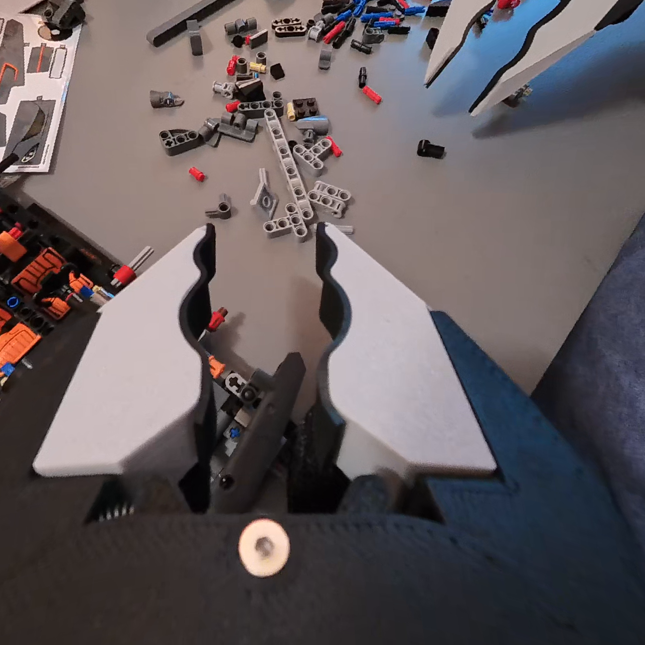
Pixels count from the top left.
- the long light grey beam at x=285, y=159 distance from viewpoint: 236 millimetres
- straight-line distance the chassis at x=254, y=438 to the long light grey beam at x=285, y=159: 163 millimetres
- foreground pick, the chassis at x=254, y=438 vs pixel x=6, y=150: the chassis at x=254, y=438
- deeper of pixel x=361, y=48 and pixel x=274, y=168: pixel x=361, y=48
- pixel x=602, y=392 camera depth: 201 millimetres
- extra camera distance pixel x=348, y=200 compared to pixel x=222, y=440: 51 millimetres
